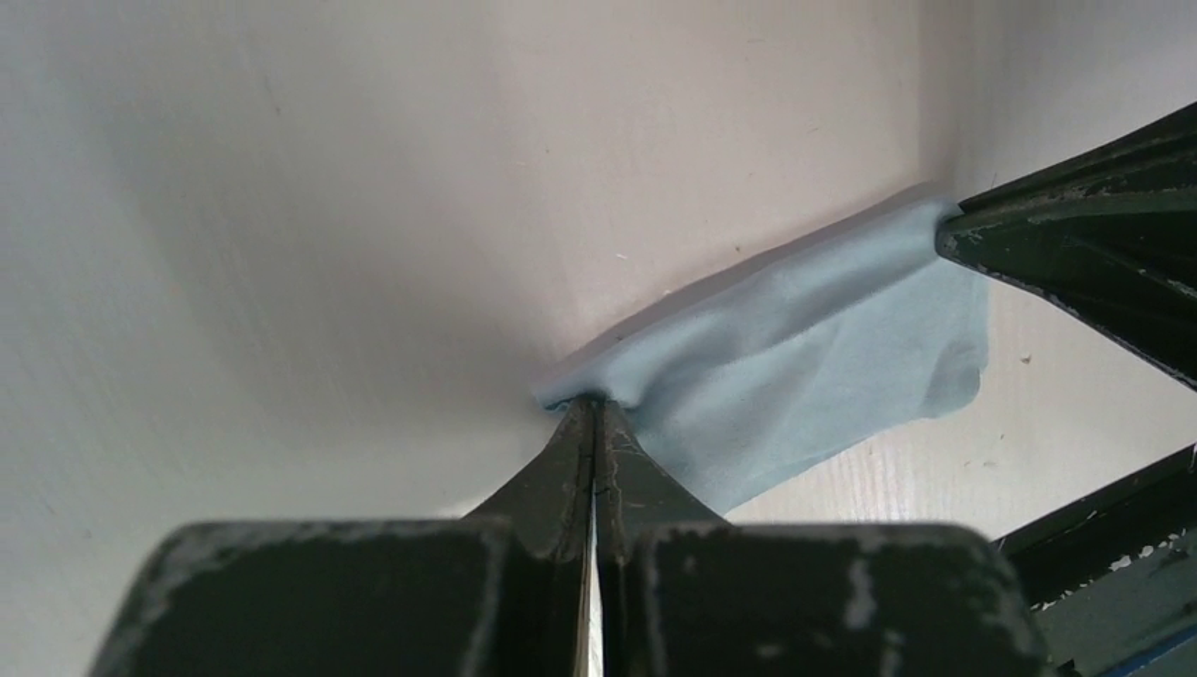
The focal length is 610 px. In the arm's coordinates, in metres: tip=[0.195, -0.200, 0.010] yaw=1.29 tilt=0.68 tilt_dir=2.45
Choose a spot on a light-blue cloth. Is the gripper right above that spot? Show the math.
Light-blue cloth: at (820, 346)
Where the gripper would land: (590, 409)
Gap right in the image ≈ 0.064 m
Gap up in the image ≈ 0.012 m
Image right, in the arm's axes = (cos(yaw), sin(yaw)) = (cos(1.29), sin(1.29)) = (0.277, 0.961)
Image up, in the arm's axes = (-sin(yaw), cos(yaw)) = (-0.961, 0.277)
Move = gap right · image right + gap up · image up = 0.064 · (0.277, 0.961) + 0.012 · (-0.961, 0.277) = (0.006, 0.065) m
Target = tip + move = (0.195, -0.200) + (0.006, 0.065) = (0.201, -0.135) m
Distance to move = √(0.006² + 0.065²) = 0.065 m
Lined up (within 0.02 m)? 0.065 ≥ 0.02, so no
